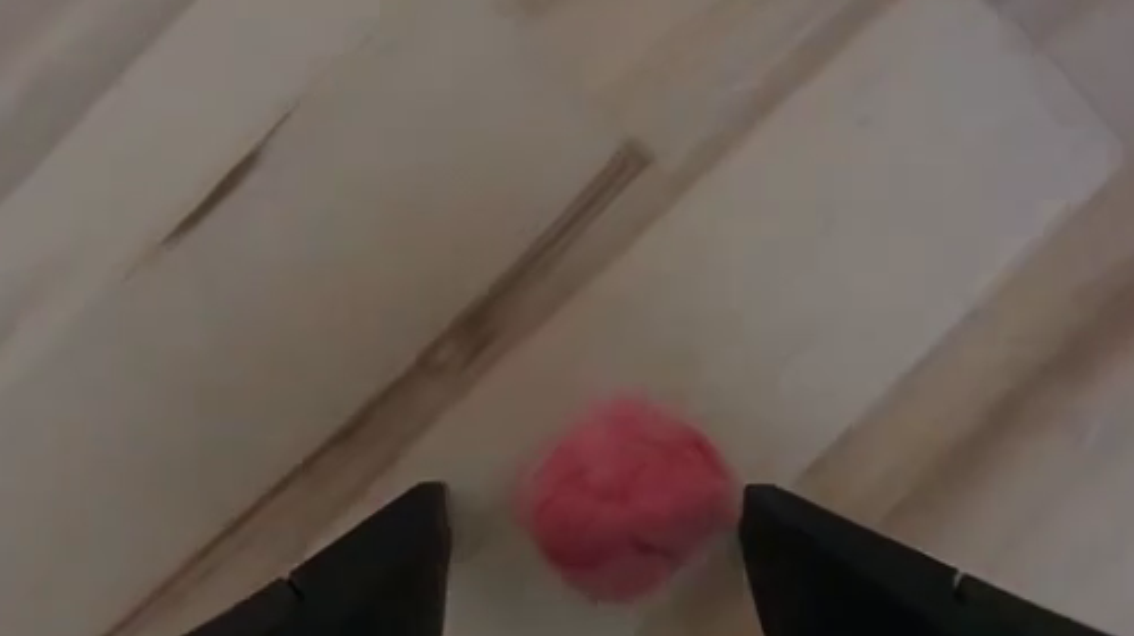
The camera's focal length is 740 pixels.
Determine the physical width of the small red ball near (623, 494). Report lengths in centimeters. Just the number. 2.9
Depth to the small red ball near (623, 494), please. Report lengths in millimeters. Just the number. 106
